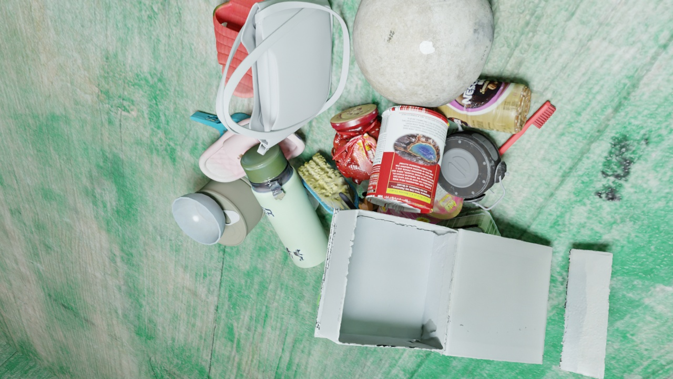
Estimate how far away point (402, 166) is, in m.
0.572
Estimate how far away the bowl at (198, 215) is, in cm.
87.6
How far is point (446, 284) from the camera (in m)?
0.587
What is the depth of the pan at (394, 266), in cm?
73.8
